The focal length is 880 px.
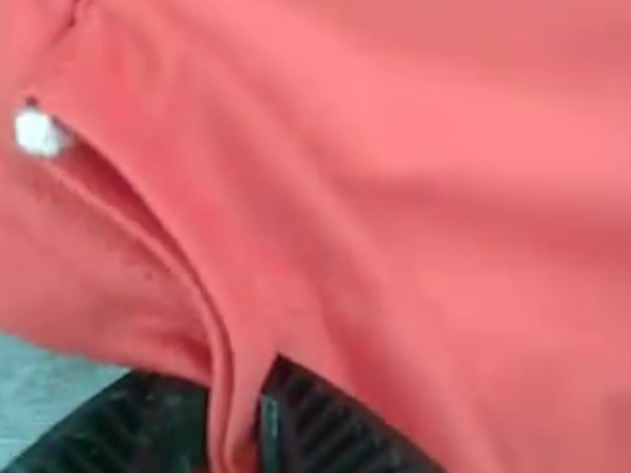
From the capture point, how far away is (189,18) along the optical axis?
13.8cm

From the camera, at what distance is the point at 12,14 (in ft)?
0.442

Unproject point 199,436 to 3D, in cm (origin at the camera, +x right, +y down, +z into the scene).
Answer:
(-1.7, 2.9, 12.6)

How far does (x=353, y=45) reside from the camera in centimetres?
14.1

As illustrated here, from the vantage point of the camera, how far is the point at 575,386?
0.535 feet

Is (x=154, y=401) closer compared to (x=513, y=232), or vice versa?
(x=154, y=401)

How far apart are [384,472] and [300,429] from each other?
16mm

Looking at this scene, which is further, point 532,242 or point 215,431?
point 532,242

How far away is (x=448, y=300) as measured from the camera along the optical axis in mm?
155

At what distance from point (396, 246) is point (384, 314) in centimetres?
1.2

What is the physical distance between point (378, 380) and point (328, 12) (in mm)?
63

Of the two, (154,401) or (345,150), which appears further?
(345,150)

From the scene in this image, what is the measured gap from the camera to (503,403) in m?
0.162

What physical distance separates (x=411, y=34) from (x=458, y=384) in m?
0.062

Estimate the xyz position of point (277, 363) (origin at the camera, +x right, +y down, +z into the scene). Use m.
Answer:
(-0.006, 0.020, 0.137)

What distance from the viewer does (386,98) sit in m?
0.144

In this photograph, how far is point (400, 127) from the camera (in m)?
0.145

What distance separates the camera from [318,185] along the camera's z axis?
5.73 inches

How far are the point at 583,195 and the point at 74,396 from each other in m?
0.103

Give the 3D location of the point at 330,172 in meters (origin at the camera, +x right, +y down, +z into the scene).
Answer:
(0.002, -0.011, 0.145)
